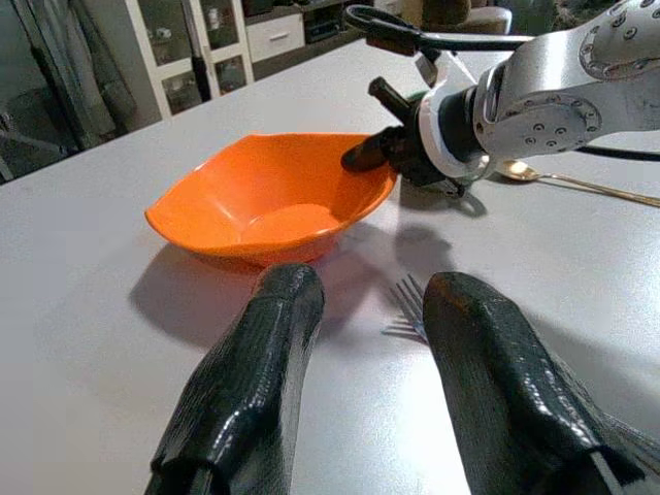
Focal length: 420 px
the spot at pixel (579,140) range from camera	23.5cm.
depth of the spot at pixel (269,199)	38.8cm.
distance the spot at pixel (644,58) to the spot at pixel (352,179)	21.3cm.
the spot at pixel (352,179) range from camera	36.1cm.
